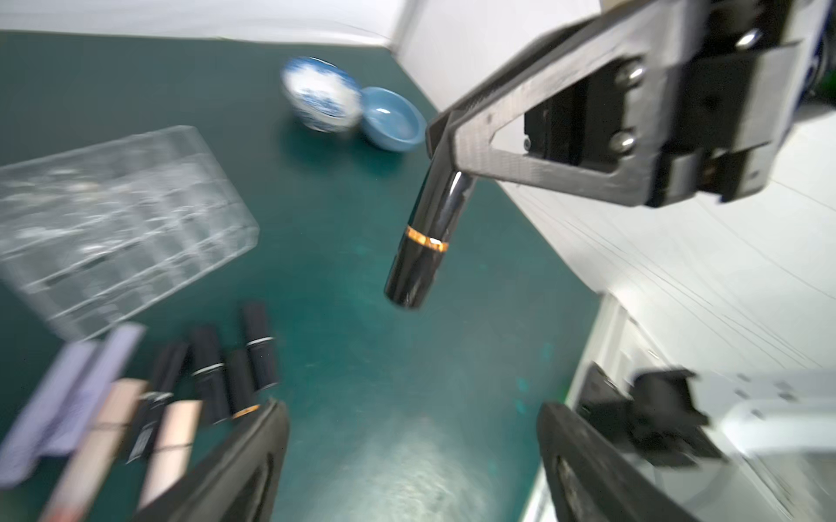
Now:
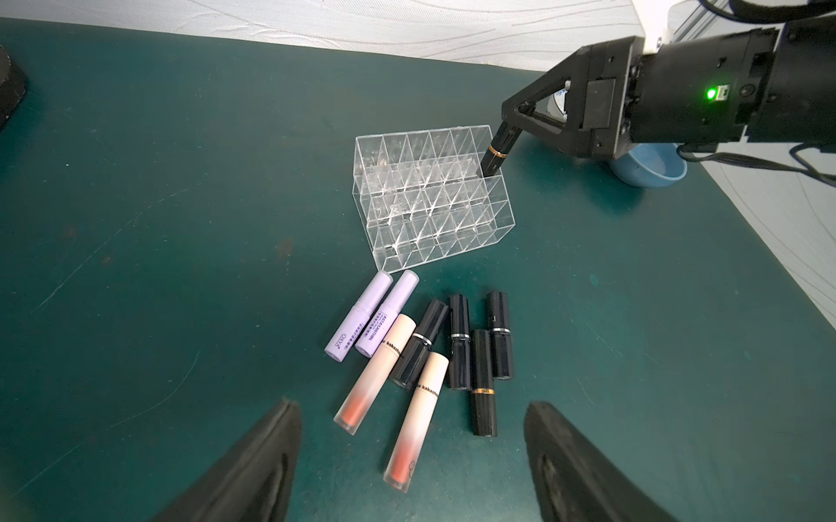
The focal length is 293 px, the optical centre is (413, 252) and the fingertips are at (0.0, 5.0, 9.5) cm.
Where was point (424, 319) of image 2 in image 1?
[153, 373]
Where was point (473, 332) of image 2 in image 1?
[227, 357]
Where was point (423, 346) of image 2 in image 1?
[154, 404]
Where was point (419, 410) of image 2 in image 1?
[156, 480]
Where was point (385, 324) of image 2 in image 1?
[89, 404]
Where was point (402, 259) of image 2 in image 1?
[108, 312]
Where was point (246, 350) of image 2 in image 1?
out of view
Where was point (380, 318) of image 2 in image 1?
[81, 400]
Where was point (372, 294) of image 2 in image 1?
[60, 378]
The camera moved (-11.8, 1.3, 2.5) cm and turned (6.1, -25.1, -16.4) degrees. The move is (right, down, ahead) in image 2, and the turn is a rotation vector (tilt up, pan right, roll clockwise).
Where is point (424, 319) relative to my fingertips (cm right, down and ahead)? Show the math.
Match in image 1: (153, 373)
Lens distortion: small
Without the rotation = (153, 373) rotated by (-6.1, 25.1, 16.4) degrees = (300, 329)
Shift in x = 300 - 424 = -124 px
Pixels from centre = 300 - 413 = -113 px
Depth = (focal length * move right - pixels from centre * move ahead) / shift = (293 * (-11.8) - (-113) * 2.5) / (-124) = (-3457.4 - (-282.5)) / (-124) = -3174.9 / (-124) = 25.6 cm
Right of the camera ≈ 1.0 cm
Down from the camera ≈ 5.5 cm
From the fingertips = (right, down, depth) - fingertips = (1.0, 5.5, 25.6) - (0.0, 5.0, 9.5) = (1.0, 0.5, 16.1) cm
Between the fingers? no
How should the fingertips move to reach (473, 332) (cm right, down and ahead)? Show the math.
Match in image 1: (227, 357)
Lens distortion: small
Without the rotation = (227, 357) rotated by (-6.1, 25.1, 16.4) degrees = (349, 339)
Shift in x = 349 - 473 = -124 px
Pixels from centre = 349 - 413 = -64 px
Depth = (focal length * move right - pixels from centre * move ahead) / shift = (293 * (-11.8) - (-64) * 2.5) / (-124) = (-3457.4 - (-160)) / (-124) = -3297.4 / (-124) = 26.6 cm
Right of the camera ≈ 5.5 cm
Down from the camera ≈ 6.9 cm
From the fingertips = (right, down, depth) - fingertips = (5.5, 6.9, 26.6) - (0.0, 5.0, 9.5) = (5.5, 1.9, 17.1) cm
Between the fingers? no
